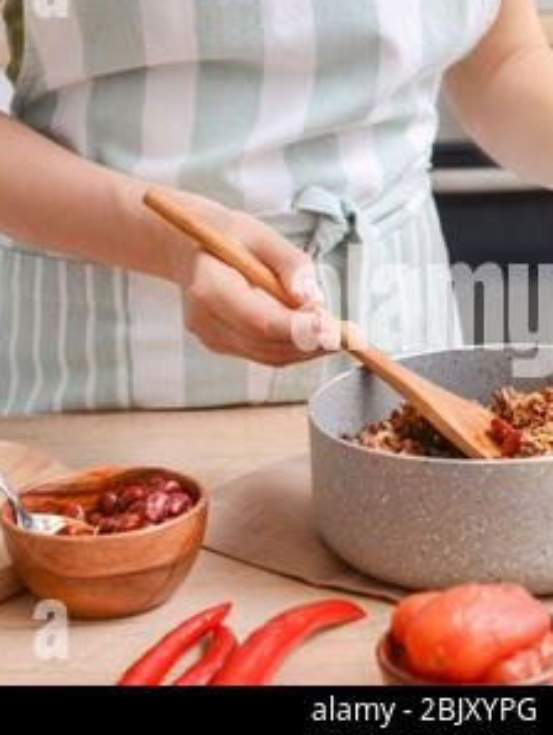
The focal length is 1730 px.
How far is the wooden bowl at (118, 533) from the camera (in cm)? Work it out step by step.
Edge pixels: (0, 524), (207, 524)
Physical span ≈ 11.0 cm
Span in pixels = 207 − 0 = 207 px
Depth = focal length × physical span ÷ span in pixels = 1730 × 11.0 ÷ 207 = 91.9 cm
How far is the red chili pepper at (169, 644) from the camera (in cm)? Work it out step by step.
Edge pixels: (133, 685), (221, 602)
Physical span ≈ 6.1 cm
Span in pixels = √((221 − 133)² + (685 − 602)²) = 121 px
Depth = focal length × physical span ÷ span in pixels = 1730 × 6.1 ÷ 121 = 87.2 cm
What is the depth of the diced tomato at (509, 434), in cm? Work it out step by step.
Edge pixels: (495, 416), (517, 455)
Physical span ≈ 2.5 cm
Span in pixels = √((517 − 495)² + (455 − 416)²) = 45 px
Depth = focal length × physical span ÷ span in pixels = 1730 × 2.5 ÷ 45 = 96.1 cm
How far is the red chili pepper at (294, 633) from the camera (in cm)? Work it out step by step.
Edge pixels: (214, 685), (342, 598)
Physical span ≈ 7.9 cm
Span in pixels = √((342 − 214)² + (685 − 598)²) = 155 px
Depth = focal length × physical span ÷ span in pixels = 1730 × 7.9 ÷ 155 = 88.2 cm
